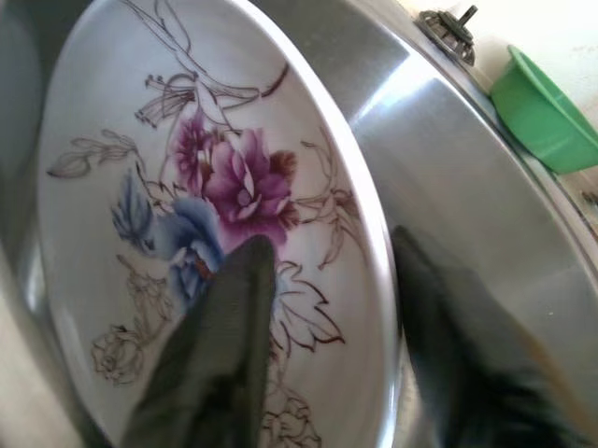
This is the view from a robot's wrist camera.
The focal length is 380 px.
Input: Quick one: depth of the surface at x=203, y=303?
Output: 6.9 cm
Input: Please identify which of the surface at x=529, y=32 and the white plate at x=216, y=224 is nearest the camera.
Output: the white plate at x=216, y=224
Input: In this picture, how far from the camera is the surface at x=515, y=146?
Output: 33.6 cm
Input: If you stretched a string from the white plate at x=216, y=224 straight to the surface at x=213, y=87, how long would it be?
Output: 4.6 cm
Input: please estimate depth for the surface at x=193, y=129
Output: 13.6 cm
